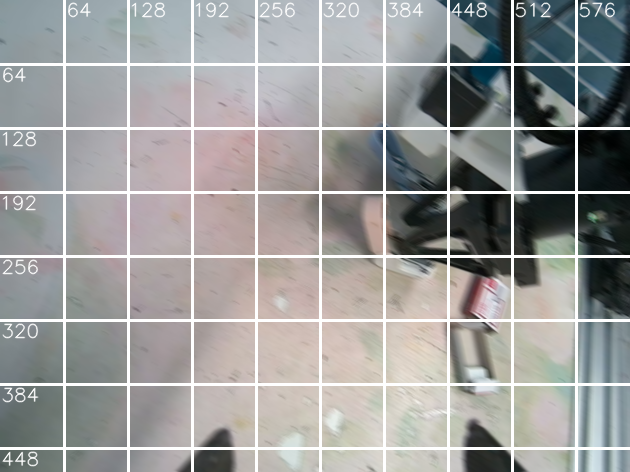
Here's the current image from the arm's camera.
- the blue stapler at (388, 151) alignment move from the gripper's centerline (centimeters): right: 4.4, up: 4.0
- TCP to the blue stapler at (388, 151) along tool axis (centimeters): 25.7
